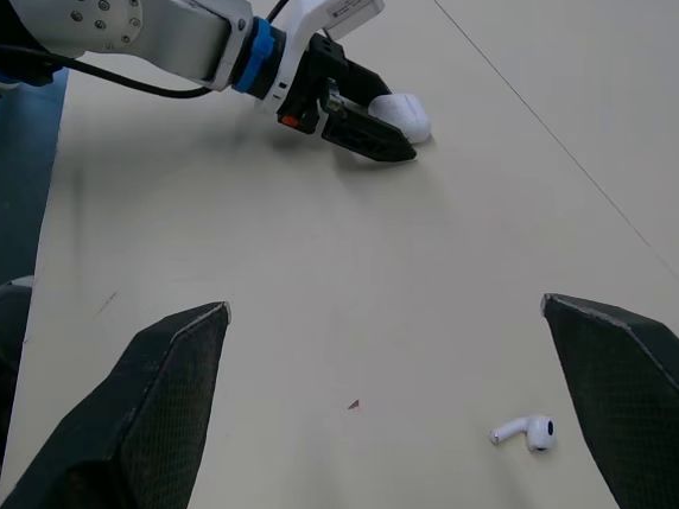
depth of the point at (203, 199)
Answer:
approximately 31.3 cm
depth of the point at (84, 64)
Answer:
approximately 30.0 cm
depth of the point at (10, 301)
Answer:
approximately 29.9 cm
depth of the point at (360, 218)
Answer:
approximately 31.0 cm
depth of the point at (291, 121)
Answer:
approximately 32.8 cm
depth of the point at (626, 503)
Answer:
approximately 7.2 cm
